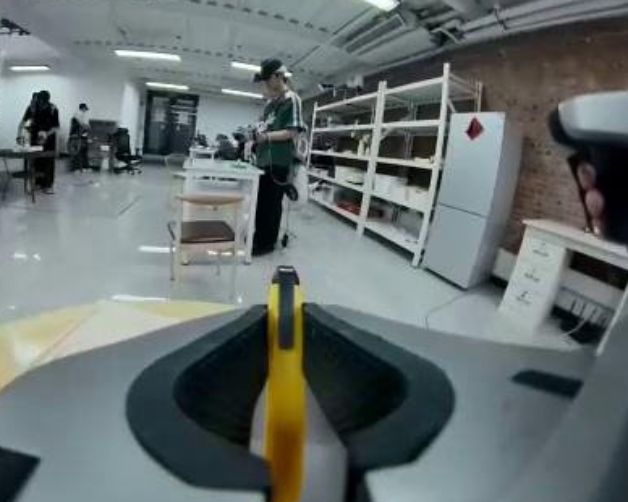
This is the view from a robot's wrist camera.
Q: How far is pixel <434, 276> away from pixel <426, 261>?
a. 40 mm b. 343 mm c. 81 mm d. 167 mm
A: d
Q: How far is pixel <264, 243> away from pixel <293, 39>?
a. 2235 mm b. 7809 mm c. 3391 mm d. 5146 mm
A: c
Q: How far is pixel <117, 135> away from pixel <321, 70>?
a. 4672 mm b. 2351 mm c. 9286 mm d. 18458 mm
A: a
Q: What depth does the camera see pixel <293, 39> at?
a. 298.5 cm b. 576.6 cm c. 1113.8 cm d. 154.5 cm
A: a
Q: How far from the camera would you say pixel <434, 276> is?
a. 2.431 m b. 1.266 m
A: a
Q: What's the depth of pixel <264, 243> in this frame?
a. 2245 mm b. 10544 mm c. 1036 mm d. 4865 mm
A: a
